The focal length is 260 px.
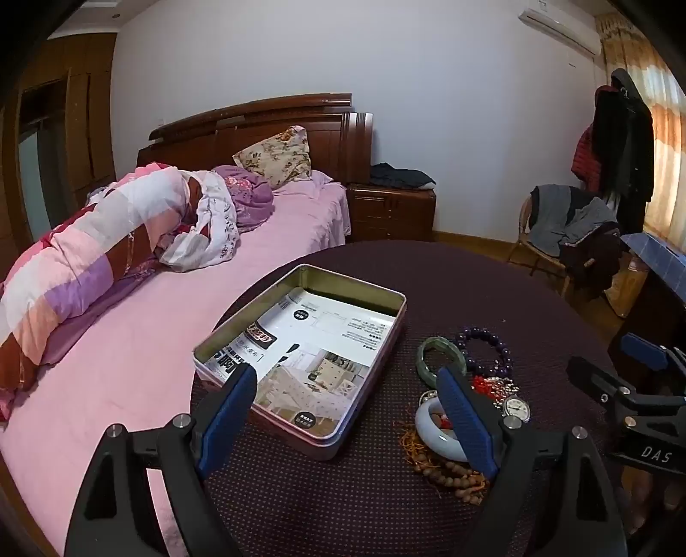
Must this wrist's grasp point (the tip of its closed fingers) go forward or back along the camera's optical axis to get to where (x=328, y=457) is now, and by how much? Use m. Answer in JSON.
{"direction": "forward", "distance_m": 0.053}

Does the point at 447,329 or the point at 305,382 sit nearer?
the point at 305,382

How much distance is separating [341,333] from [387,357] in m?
0.060

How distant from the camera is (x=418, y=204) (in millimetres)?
1444

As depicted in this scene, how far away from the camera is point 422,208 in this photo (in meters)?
1.452

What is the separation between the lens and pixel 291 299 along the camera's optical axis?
336 millimetres

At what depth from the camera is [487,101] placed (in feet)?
4.191

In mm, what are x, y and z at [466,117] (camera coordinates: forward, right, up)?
(1388, 845, 1244)

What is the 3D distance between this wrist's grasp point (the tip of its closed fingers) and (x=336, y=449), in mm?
102

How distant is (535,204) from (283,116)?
1.644 metres

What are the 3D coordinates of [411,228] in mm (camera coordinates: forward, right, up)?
(1538, 401, 410)

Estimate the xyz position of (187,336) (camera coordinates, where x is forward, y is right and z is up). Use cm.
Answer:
(48.3, -33.3, -8.6)

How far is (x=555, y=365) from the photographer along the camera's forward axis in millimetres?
256

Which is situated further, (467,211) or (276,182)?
(467,211)

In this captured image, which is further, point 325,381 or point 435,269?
point 435,269

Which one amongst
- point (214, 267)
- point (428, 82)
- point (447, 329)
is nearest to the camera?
point (447, 329)

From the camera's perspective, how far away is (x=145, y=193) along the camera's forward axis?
0.568 meters

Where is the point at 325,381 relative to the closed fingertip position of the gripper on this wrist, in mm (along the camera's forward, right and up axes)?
(119, -19, -49)

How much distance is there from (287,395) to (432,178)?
1.872 m

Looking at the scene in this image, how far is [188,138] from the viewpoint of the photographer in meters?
1.499

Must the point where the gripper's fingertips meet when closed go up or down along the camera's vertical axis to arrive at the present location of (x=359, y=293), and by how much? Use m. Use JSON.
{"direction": "up", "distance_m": 0.038}

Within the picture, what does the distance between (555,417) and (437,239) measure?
6.257 ft

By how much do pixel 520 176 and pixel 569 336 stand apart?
186.8 cm

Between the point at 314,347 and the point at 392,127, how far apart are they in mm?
1772

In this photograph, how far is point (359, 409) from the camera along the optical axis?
219 millimetres

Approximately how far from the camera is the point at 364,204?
1.510 metres

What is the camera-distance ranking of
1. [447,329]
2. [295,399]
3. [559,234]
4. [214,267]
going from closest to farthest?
[295,399]
[447,329]
[214,267]
[559,234]
